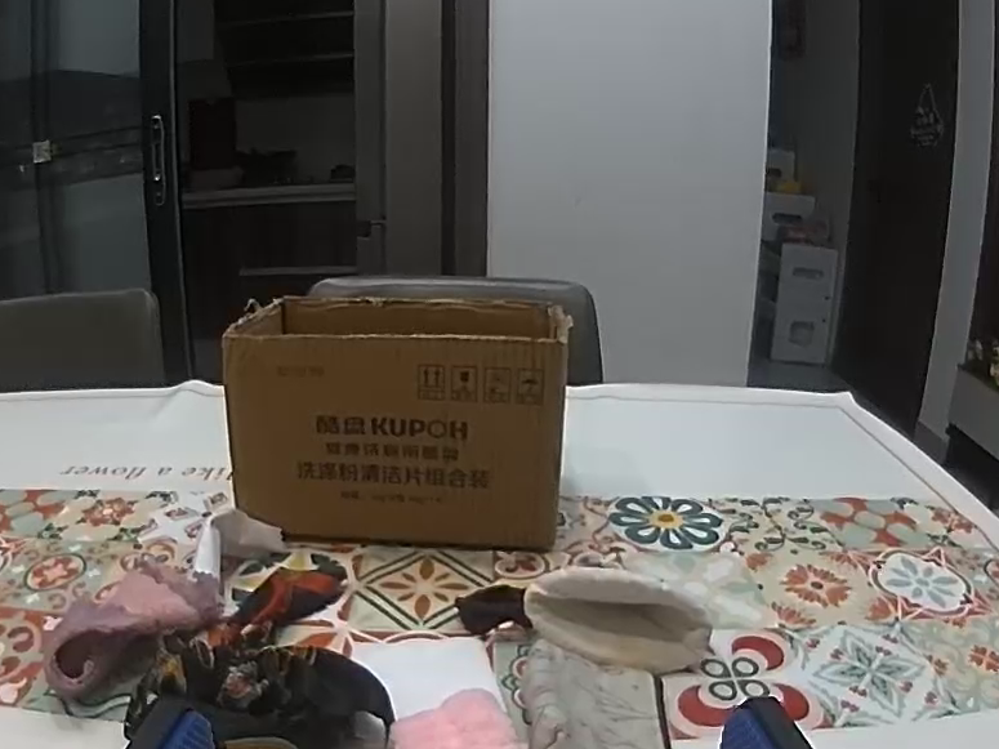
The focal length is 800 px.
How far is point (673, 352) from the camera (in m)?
1.71
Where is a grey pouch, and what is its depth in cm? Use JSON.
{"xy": [603, 735], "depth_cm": 37.6}
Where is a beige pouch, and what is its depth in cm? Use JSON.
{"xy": [616, 619], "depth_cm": 44.5}
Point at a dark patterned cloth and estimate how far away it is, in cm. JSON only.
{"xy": [268, 703], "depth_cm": 37.4}
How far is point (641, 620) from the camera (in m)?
0.45
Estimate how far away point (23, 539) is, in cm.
57.4
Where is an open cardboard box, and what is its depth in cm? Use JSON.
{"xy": [393, 429], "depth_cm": 53.3}
